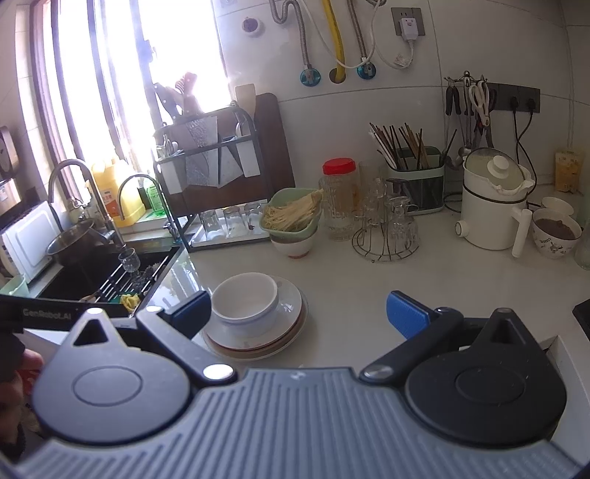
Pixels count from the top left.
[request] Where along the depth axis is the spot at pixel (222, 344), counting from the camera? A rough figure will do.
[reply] The image puts the spot at pixel (222, 344) at a depth of 16 in.
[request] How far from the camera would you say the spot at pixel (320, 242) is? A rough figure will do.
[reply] The distance between the lens and the spot at pixel (320, 242) is 28 in.
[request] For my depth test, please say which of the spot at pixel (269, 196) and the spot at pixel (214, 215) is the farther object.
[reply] Between the spot at pixel (214, 215) and the spot at pixel (269, 196), the one that lies farther from the camera is the spot at pixel (214, 215).
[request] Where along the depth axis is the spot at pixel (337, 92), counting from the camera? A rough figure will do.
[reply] The camera sees the spot at pixel (337, 92) at a depth of 27 in.
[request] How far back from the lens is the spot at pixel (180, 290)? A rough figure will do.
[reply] The distance from the camera to the spot at pixel (180, 290) is 25 in.
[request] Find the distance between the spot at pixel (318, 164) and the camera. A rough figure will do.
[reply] The spot at pixel (318, 164) lies at roughly 31 in from the camera.
